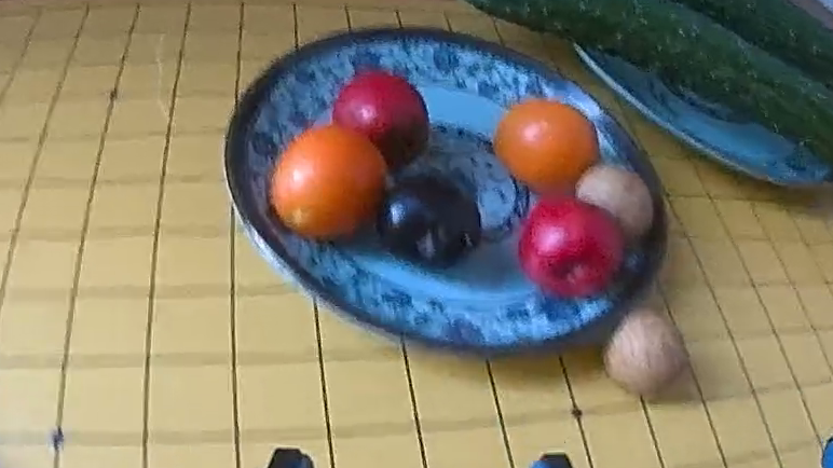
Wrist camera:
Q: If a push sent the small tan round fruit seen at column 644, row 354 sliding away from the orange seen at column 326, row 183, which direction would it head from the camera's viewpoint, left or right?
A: Right.
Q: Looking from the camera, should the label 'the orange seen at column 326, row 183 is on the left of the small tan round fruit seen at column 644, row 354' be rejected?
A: No.
